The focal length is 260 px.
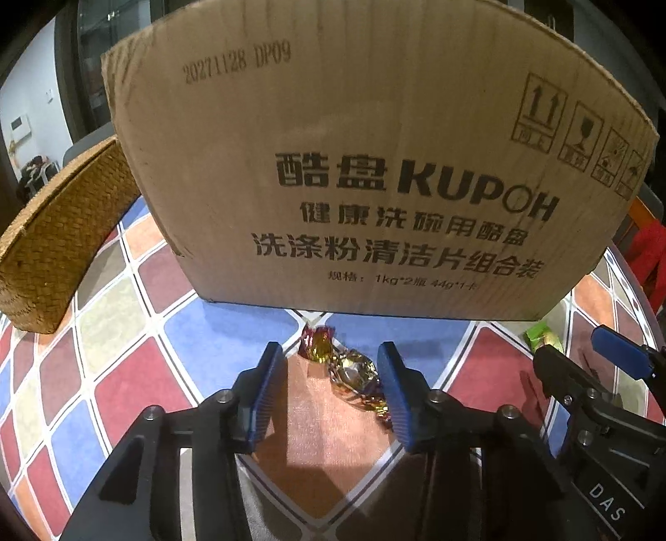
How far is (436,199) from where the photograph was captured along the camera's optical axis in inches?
3.00

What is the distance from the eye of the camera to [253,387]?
0.078 metres

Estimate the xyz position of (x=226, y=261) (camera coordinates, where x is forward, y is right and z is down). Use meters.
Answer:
(0.113, -0.048, -0.010)

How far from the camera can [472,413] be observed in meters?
0.063

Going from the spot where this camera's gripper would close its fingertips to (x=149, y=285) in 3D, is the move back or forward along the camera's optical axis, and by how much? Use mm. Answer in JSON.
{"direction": "forward", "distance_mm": 30}

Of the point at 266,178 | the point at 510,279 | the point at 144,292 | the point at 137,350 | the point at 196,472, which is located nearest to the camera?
the point at 196,472

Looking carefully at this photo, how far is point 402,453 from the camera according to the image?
0.313 ft

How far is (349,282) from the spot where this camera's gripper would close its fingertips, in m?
0.038

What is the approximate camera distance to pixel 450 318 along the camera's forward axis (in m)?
0.137

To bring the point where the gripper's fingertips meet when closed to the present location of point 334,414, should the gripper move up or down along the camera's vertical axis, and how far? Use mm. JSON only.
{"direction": "down", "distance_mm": 27}

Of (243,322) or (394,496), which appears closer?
(394,496)

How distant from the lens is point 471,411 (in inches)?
2.53

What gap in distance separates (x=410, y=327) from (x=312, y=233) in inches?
3.15

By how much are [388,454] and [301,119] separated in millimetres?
133

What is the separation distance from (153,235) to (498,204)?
0.261m

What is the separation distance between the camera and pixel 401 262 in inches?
4.06

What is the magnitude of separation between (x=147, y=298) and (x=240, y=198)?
0.427ft

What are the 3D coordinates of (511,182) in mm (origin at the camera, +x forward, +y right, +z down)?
(64, 60, -33)

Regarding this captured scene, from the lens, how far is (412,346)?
0.131m

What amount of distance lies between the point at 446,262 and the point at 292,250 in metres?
0.064

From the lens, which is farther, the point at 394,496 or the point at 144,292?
the point at 144,292

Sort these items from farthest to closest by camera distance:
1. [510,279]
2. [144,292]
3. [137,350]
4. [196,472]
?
[144,292] → [137,350] → [510,279] → [196,472]

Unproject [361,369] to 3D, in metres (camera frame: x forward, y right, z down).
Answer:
(0.103, 0.013, 0.036)

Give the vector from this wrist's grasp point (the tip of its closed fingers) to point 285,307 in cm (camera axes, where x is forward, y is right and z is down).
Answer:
(1.2, -2.5, -2.1)

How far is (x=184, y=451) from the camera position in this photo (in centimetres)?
9.4
